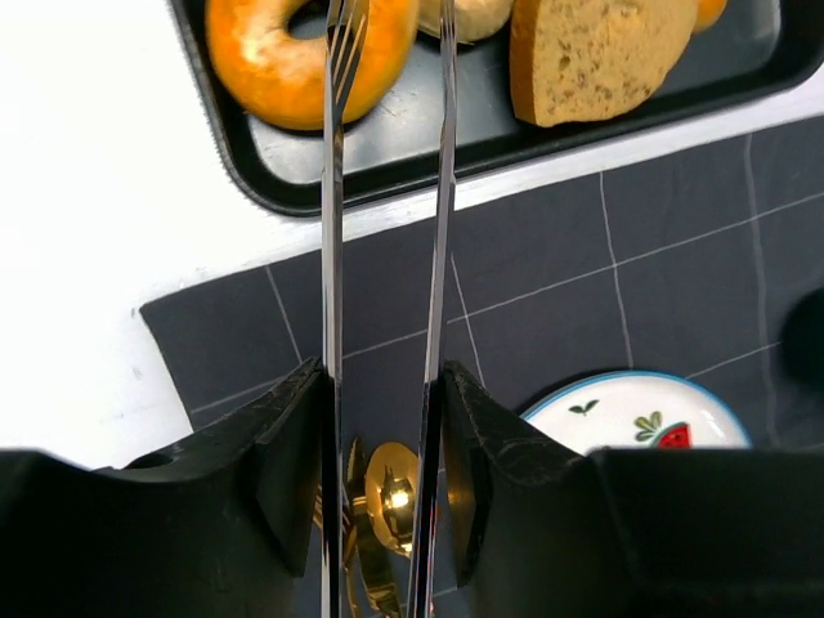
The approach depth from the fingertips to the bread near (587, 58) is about 16.9 cm.
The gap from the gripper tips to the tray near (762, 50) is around 31.3 cm.
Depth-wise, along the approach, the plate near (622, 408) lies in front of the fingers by 7.4 cm.
